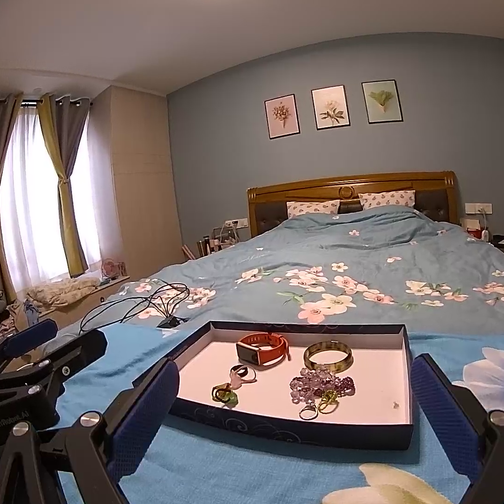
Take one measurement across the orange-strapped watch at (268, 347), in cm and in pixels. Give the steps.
Physical size ≈ 6.9 cm
Opposite edges: (237, 352), (288, 344)
Size in pixels = sqrt((288 - 237)^2 + (352 - 344)^2) = 52 px
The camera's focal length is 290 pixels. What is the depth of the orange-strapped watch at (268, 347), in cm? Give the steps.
Distance from the camera = focal length * physical size / size in pixels = 290 * 6.9 / 52 = 38.5 cm
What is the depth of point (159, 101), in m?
2.460
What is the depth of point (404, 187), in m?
2.041
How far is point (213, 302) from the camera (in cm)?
79.5
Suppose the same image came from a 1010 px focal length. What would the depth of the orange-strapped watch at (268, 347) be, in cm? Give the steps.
Distance from the camera = focal length * physical size / size in pixels = 1010 * 6.9 / 52 = 134.0 cm
